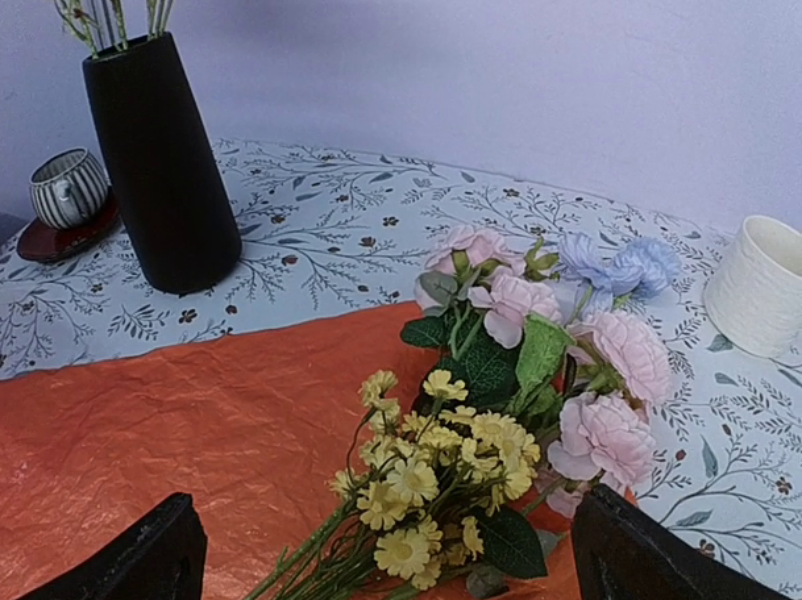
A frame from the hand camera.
If the column index for the white mug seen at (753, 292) were accidentally copied from the black vase, would it be too small or too large, with columns numbered left to right?
Answer:
Too small.
The black vase is not as close as the white mug to which side edge of the photo, right or left?
Answer:
Right.
